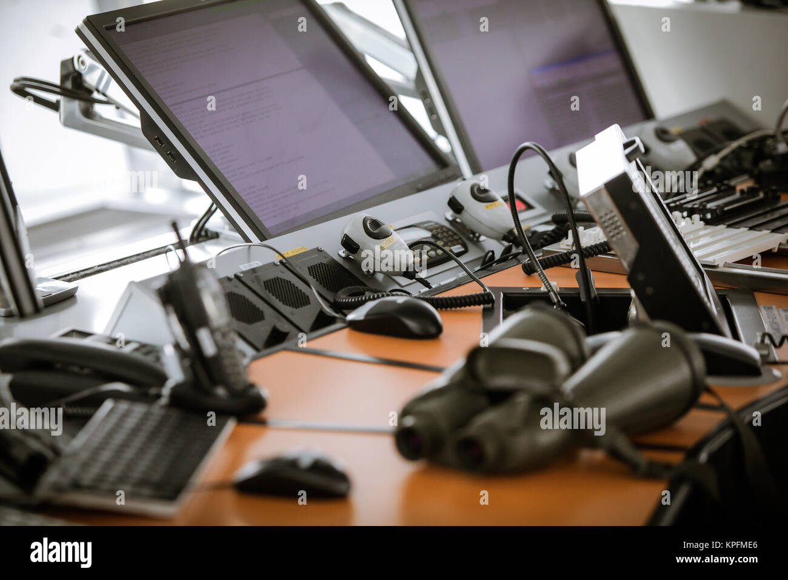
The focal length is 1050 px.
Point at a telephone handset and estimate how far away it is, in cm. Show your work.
Location: (205, 341)
Edges: (173, 224), (231, 414)
Apparent size = √((231 - 173)² + (414 - 224)²) = 199 px
True size ≈ 17.9 cm
Depth = focal length × true size / apparent size = 1050 × 17.9 / 199 = 94.4 cm
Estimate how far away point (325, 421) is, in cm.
97.4
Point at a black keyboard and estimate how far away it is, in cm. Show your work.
Location: (134, 454)
Edges: (39, 482), (231, 422)
Apparent size = √((231 - 39)² + (482 - 422)²) = 201 px
True size ≈ 16.7 cm
Depth = focal length × true size / apparent size = 1050 × 16.7 / 201 = 87.2 cm
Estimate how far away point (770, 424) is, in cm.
97.8
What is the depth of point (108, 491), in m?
0.83
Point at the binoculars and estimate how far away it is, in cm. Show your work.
Location: (548, 392)
Edges: (394, 432), (702, 357)
Apparent size = √((702 - 394)² + (432 - 357)²) = 317 px
True size ≈ 26.3 cm
Depth = focal length × true size / apparent size = 1050 × 26.3 / 317 = 87.1 cm
